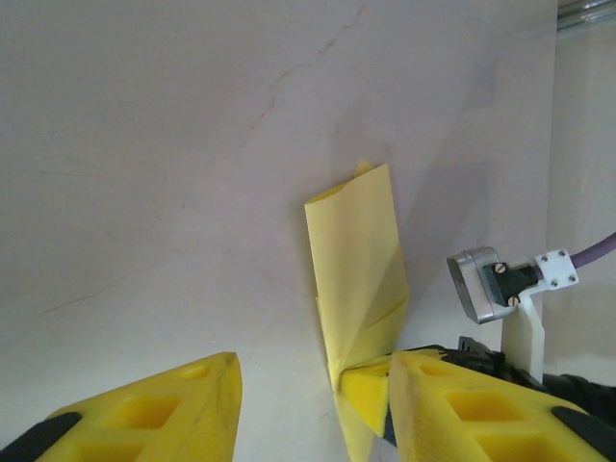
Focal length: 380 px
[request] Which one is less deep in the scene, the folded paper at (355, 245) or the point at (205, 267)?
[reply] point at (205, 267)
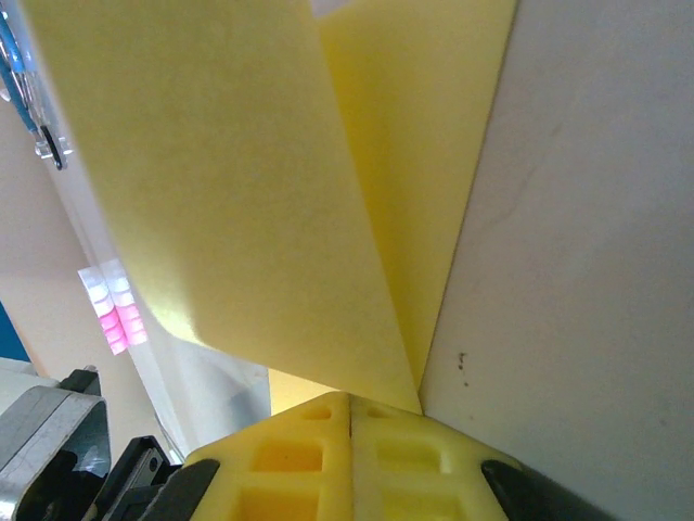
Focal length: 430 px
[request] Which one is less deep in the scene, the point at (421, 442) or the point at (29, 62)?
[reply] point at (421, 442)
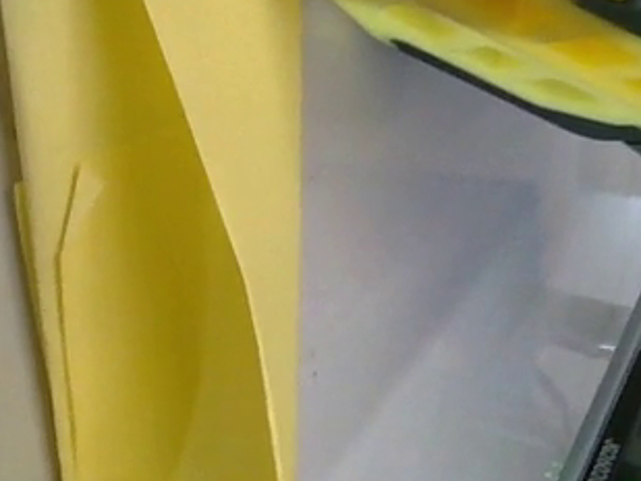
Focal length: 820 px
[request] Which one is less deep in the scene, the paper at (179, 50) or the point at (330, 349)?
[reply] paper at (179, 50)
